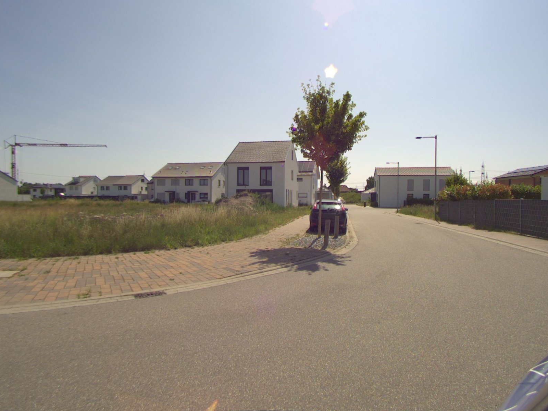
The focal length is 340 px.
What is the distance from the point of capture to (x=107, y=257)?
8507 mm

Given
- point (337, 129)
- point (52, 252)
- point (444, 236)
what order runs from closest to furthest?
point (52, 252) → point (337, 129) → point (444, 236)

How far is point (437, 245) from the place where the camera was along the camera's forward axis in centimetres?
1134

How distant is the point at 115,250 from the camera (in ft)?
29.9

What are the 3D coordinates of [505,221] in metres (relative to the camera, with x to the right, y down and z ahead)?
(11.05, 0.73, 16.51)

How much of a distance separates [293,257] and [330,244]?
265 cm

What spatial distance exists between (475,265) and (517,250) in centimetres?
338

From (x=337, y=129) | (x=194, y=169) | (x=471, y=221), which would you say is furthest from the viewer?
(x=194, y=169)

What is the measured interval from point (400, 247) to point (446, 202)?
55.5 ft

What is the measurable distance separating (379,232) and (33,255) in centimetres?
1308

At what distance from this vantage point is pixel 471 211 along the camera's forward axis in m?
20.6

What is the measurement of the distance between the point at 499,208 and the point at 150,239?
16296mm

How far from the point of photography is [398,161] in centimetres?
4518

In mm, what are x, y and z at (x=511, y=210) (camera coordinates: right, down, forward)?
(10842, 215, 15761)

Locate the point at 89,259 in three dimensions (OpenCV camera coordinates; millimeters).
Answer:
(-4512, 1263, 8238)

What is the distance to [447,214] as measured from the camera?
2540 centimetres

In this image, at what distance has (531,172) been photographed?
6429 centimetres

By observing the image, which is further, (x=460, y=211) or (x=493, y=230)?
(x=460, y=211)

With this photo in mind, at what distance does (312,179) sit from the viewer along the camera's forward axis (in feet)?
221

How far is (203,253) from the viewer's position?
30.6ft

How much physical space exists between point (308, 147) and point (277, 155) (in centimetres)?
3207

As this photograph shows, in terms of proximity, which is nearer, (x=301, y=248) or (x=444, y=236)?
(x=301, y=248)

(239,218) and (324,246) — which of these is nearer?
(324,246)
